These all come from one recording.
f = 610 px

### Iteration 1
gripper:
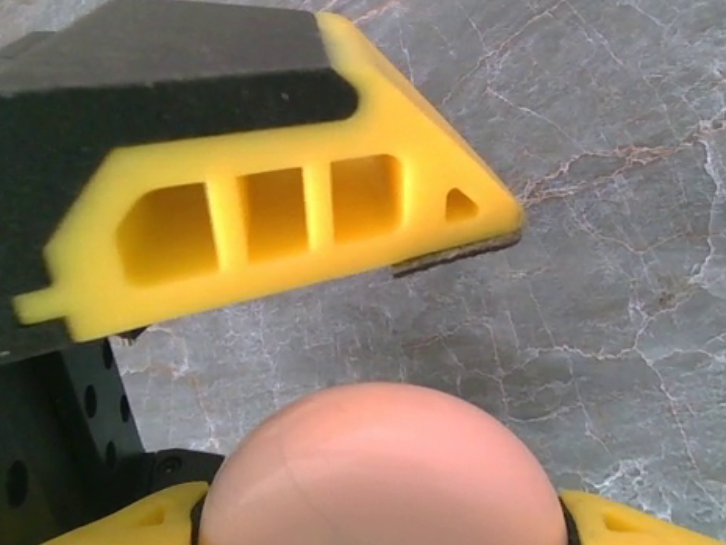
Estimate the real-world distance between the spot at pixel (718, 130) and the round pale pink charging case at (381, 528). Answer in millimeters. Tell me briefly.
It's about 147 millimetres.
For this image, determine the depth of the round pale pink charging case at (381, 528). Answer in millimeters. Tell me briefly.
Roughly 69 millimetres.
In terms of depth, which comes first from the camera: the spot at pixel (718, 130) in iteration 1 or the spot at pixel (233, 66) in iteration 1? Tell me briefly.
The spot at pixel (233, 66) in iteration 1.

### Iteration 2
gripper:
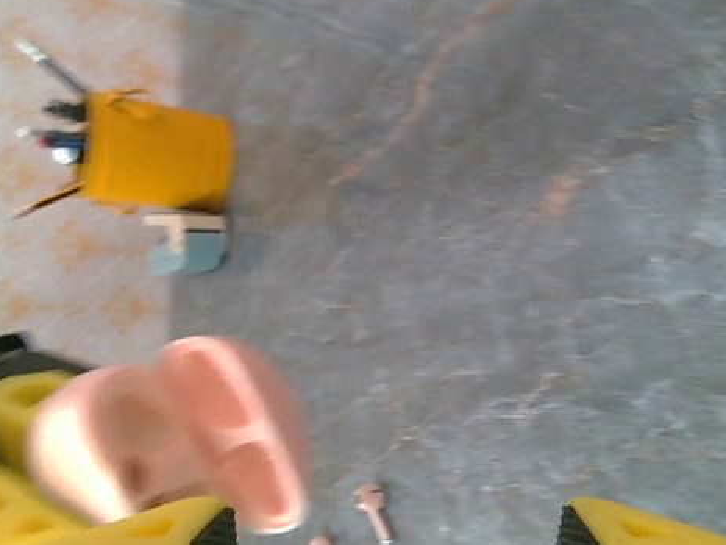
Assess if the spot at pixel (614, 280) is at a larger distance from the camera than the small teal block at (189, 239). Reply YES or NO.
NO
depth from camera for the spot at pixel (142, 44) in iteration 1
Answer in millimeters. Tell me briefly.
Depth: 68 millimetres.

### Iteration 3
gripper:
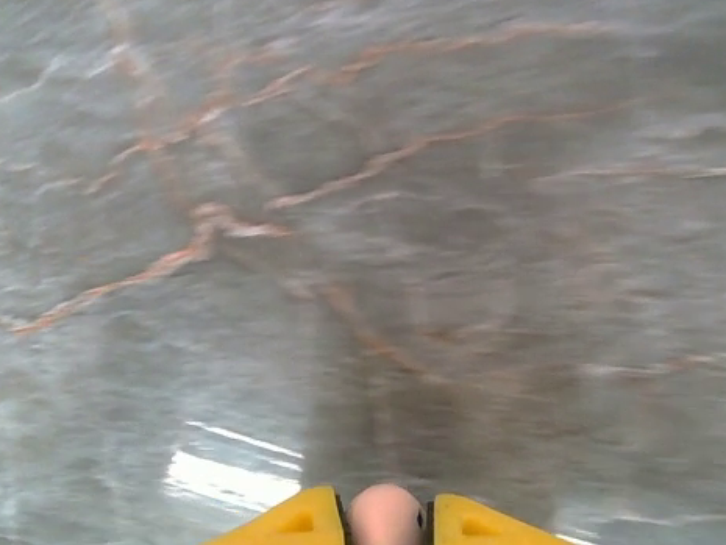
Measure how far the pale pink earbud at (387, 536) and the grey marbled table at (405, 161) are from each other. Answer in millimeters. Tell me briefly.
About 56 millimetres apart.
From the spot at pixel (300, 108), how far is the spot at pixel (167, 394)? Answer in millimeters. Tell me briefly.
My estimate is 53 millimetres.

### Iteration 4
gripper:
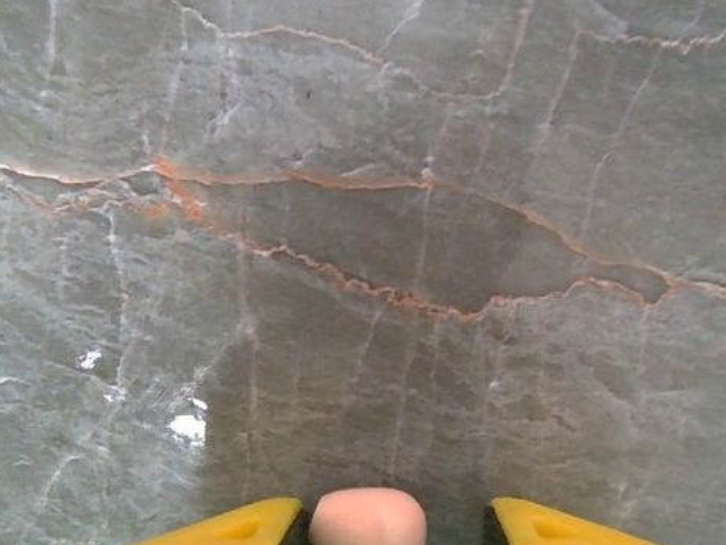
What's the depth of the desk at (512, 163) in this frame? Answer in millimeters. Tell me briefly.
83 millimetres, roughly.
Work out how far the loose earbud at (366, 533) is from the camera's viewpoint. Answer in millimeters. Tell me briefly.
It's about 80 millimetres away.
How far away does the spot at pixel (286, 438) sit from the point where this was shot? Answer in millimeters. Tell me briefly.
Roughly 92 millimetres.
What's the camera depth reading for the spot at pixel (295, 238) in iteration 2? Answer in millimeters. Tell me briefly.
I'd estimate 436 millimetres.
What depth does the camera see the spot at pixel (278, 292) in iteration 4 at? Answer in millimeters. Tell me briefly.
The spot at pixel (278, 292) in iteration 4 sits about 89 millimetres away.

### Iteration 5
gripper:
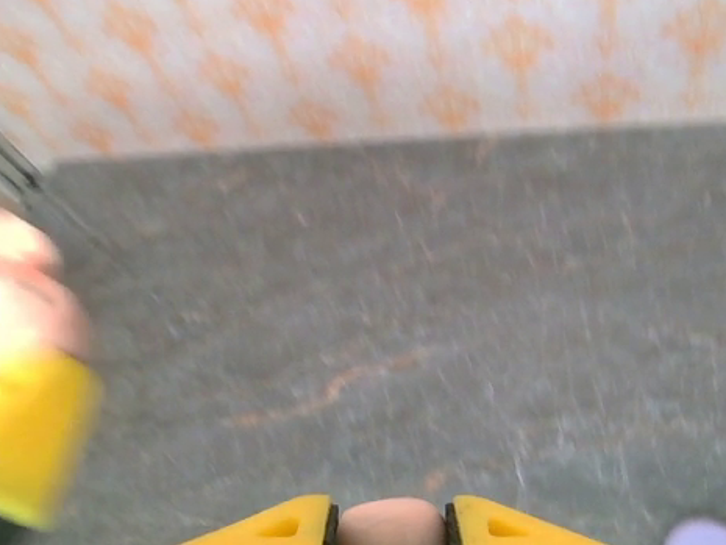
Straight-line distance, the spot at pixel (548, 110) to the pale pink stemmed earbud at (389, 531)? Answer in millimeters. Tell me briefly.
Roughly 544 millimetres.
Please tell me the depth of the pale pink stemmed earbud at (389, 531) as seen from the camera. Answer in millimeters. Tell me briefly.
The depth is 84 millimetres.
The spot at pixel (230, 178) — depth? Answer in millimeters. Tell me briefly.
The spot at pixel (230, 178) sits about 678 millimetres away.
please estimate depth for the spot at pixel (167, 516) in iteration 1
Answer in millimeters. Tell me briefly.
Somewhere near 82 millimetres.
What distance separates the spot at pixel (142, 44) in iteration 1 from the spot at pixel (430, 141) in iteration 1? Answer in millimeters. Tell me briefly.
About 33 millimetres.
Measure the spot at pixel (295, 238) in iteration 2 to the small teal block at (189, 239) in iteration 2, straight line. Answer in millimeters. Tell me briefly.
Just about 136 millimetres.
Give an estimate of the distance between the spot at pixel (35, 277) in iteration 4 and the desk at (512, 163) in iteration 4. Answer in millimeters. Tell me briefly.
Straight line: 71 millimetres.
